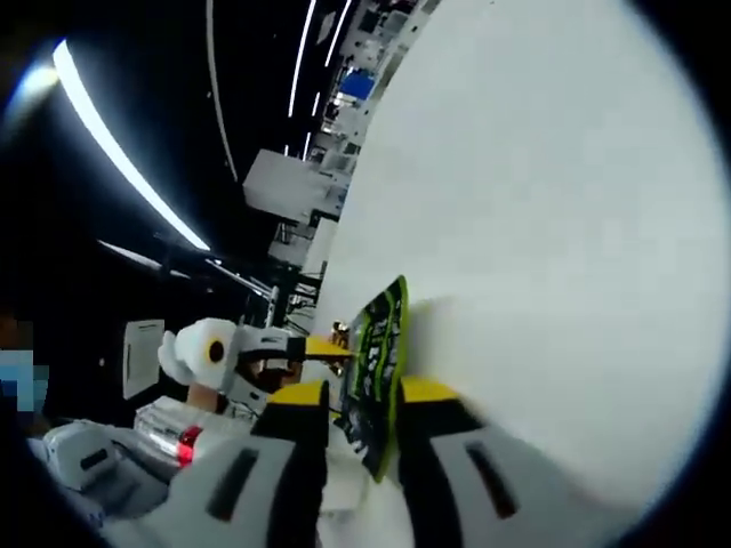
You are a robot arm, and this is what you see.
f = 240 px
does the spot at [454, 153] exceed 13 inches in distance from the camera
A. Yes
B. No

B

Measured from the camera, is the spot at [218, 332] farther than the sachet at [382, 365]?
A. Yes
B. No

A

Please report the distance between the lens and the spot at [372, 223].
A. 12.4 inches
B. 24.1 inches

A

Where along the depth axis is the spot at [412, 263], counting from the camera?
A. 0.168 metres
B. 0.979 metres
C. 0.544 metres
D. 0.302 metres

A

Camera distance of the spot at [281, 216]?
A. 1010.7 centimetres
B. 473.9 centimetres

B

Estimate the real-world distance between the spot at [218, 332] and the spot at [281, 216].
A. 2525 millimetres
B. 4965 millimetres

B

